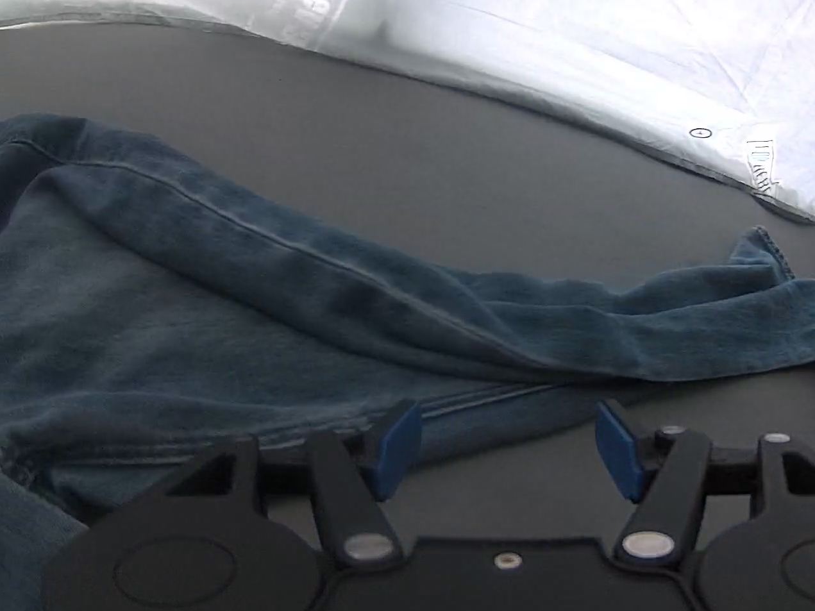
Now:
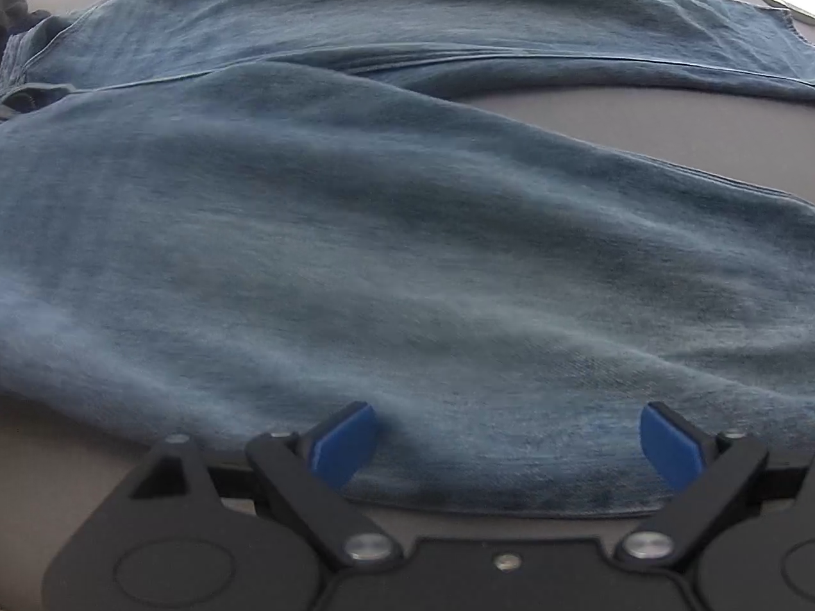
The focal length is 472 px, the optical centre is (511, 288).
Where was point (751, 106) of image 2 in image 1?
[724, 422]
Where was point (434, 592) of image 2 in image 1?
on the gripper
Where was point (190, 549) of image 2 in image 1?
on the gripper
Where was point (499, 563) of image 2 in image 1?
on the gripper
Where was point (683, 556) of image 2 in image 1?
on the gripper
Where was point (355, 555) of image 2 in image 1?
on the gripper
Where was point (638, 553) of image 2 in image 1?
on the gripper
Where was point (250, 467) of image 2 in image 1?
on the gripper
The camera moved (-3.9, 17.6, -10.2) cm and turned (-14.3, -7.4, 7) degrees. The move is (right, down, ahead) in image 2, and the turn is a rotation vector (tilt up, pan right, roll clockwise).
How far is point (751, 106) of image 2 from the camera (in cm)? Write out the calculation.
In image 1: (724, 422)
Lens distortion: too large to triangulate
Estimated depth ~ 39.1 cm
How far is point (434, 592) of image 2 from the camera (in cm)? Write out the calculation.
In image 1: it moves with the camera, so can't triangulate
Estimated depth ~ 4.7 cm
